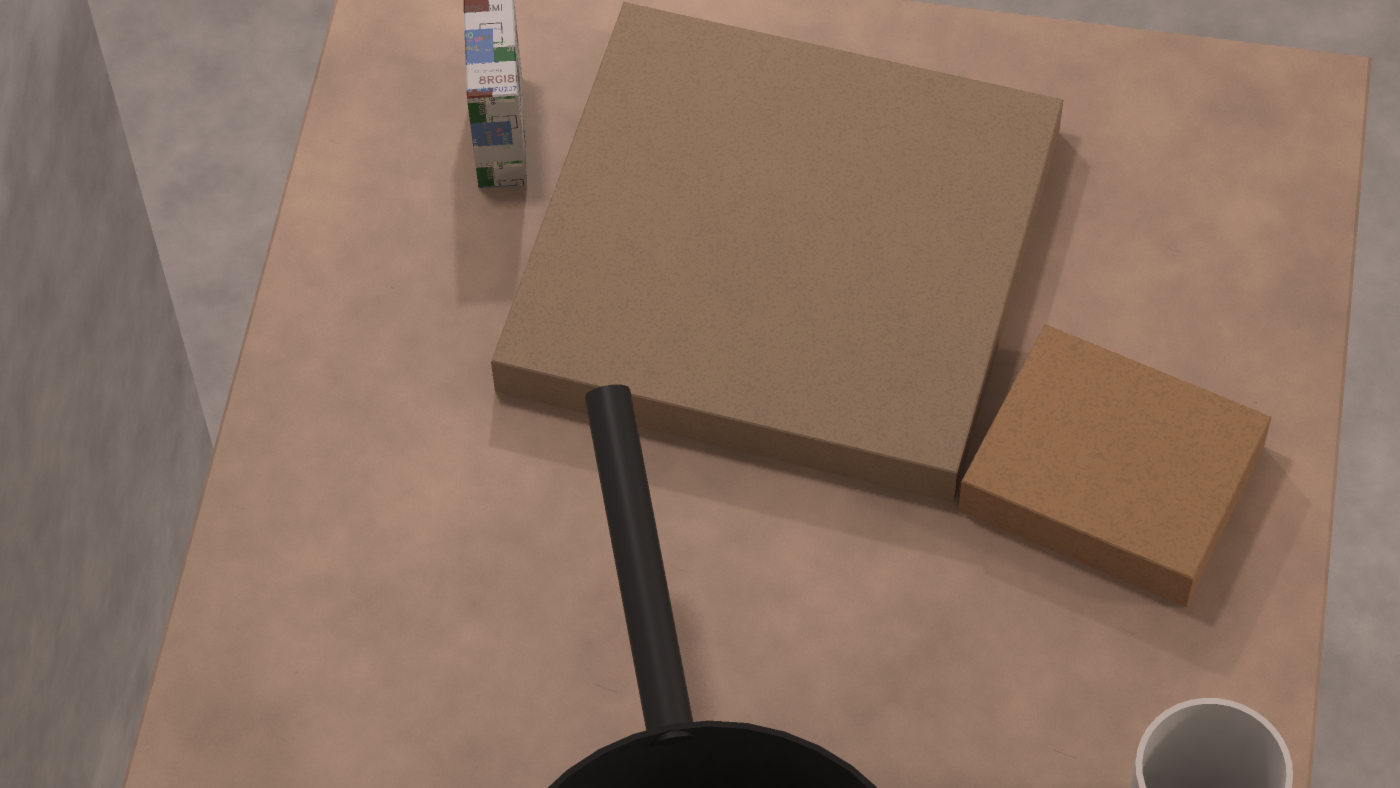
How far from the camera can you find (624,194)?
5.950 ft

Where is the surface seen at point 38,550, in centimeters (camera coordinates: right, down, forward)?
(-40.5, 9.6, 211.8)

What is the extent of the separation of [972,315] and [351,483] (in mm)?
329

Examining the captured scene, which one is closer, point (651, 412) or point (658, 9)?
point (651, 412)

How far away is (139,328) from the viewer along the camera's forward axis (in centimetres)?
228.4

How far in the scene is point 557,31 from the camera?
1.906 meters

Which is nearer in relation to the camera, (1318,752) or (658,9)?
(658,9)

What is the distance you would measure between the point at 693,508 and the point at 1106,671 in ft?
0.734

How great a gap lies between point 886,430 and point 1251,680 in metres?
0.219

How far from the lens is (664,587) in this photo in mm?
1595

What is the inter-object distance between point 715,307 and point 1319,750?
2.910ft

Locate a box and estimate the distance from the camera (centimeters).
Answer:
[783,249], 179.5 centimeters

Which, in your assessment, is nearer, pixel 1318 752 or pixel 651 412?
pixel 651 412

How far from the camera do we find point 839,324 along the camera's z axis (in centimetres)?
177.1

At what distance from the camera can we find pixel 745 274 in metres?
1.787

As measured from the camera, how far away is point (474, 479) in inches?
69.49

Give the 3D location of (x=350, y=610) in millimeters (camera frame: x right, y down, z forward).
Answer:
(-174, 108, 1729)

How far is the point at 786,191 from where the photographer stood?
1.813 m
